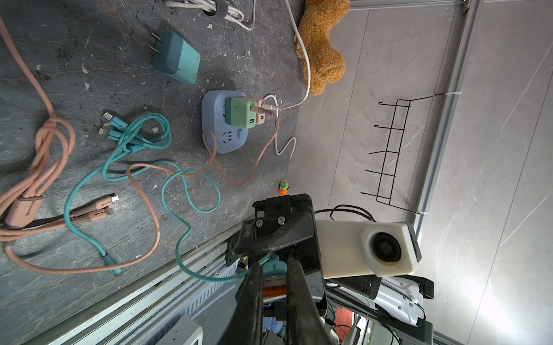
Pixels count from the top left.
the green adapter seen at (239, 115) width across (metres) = 0.050
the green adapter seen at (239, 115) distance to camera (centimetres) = 29.9
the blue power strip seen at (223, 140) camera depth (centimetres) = 32.5
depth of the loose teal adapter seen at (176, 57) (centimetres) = 22.3
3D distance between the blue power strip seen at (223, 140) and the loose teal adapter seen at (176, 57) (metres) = 0.131
